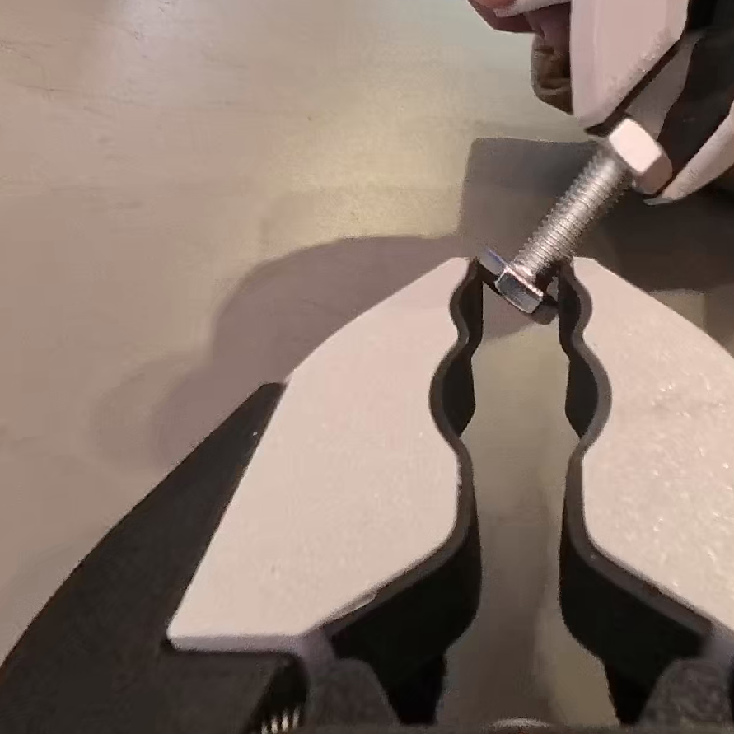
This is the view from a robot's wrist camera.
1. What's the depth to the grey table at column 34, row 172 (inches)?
about 9 in
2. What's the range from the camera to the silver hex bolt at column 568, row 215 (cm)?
about 12 cm
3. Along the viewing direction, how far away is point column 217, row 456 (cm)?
about 9 cm
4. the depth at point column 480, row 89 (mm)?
about 347 mm
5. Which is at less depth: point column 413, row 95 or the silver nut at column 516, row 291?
the silver nut at column 516, row 291
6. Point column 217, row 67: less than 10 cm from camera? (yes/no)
no
